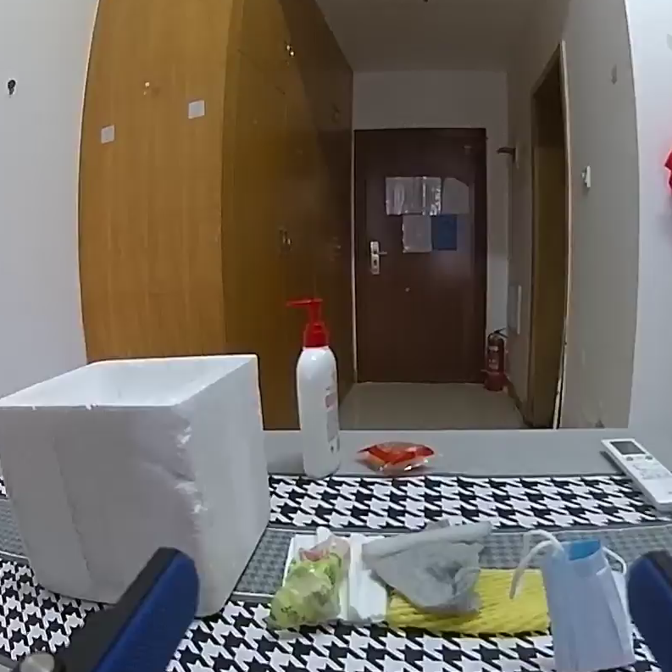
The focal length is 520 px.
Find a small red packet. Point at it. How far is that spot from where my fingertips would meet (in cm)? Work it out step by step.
Where the fingertips would meet: at (416, 547), depth ~ 12.9 cm
Small red packet: at (397, 455), depth ~ 59.2 cm
Ahead = object depth - fingertip depth = 59.2 - 12.9 = 46.3 cm
Right of the fingertips ~ -1.8 cm
Down from the fingertips ~ 2.2 cm
Total distance = sqrt(ahead**2 + right**2 + down**2) = sqrt(46.3**2 + (-1.8)**2 + 2.2**2) = 46.4 cm
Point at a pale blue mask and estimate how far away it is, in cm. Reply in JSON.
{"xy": [585, 616], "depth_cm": 26.9}
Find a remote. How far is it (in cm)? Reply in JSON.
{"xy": [649, 472], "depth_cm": 53.4}
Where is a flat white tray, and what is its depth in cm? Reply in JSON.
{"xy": [357, 586], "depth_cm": 36.7}
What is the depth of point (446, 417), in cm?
328.8
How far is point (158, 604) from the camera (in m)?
0.087
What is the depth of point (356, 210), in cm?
385.4
